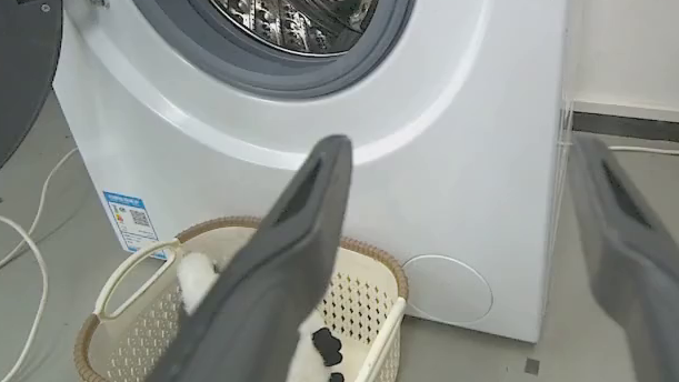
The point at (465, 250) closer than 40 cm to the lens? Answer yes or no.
no
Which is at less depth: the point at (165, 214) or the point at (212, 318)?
The point at (212, 318).
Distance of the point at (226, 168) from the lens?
Somewhere near 67.4 cm.
